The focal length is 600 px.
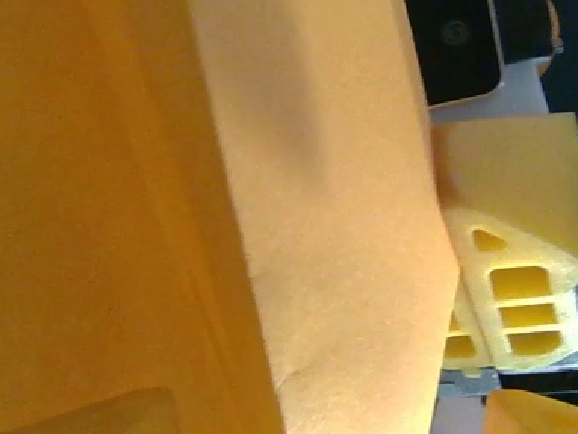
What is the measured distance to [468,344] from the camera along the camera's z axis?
13.1 cm

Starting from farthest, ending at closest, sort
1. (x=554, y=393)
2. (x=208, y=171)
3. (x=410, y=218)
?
(x=554, y=393), (x=410, y=218), (x=208, y=171)

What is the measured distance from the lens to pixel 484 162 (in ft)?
0.329

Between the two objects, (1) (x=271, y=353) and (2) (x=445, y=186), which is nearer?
(1) (x=271, y=353)

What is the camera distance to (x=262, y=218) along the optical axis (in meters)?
0.068

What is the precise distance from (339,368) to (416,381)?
0.024 meters

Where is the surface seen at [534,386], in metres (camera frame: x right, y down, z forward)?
(0.063, 0.043, 0.150)

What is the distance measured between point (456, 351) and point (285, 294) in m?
0.075

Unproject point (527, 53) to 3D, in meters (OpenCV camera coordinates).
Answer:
(0.074, -0.051, 0.181)

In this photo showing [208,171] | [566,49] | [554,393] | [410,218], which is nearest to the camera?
[208,171]

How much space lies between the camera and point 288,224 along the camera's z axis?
7.1 centimetres

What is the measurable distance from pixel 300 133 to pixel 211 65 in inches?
0.55

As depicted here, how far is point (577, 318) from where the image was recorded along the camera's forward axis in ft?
0.378

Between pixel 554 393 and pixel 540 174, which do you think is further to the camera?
pixel 554 393

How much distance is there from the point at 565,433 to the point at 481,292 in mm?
41

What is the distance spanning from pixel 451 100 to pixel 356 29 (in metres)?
0.116

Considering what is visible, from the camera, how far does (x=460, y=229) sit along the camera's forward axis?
0.329 feet

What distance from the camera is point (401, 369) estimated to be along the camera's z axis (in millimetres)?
95

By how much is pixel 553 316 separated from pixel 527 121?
0.040 metres

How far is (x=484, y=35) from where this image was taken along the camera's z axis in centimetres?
17.7

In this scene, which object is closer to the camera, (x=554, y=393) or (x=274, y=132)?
(x=274, y=132)

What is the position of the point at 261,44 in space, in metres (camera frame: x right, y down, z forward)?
(-0.003, -0.019, 0.066)

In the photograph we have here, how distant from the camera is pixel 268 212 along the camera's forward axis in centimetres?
6.9
